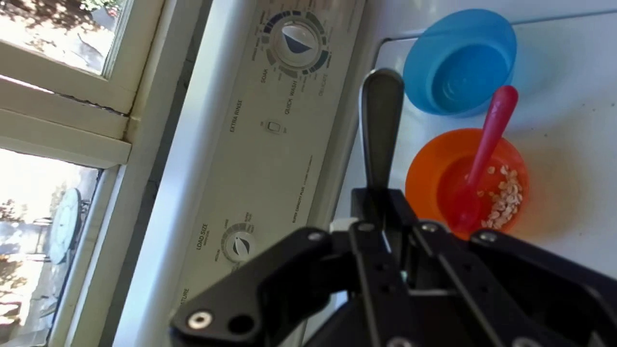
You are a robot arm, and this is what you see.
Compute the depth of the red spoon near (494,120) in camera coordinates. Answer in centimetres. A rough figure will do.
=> Approx. 33 cm.
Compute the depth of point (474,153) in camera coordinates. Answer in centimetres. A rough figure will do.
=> Approx. 38 cm.
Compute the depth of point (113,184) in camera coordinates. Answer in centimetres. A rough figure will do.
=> Approx. 58 cm.
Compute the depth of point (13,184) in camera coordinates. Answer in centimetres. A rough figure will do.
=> Approx. 55 cm.
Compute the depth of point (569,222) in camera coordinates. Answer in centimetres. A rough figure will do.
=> Approx. 32 cm.
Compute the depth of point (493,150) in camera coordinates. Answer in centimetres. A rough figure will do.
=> Approx. 35 cm.
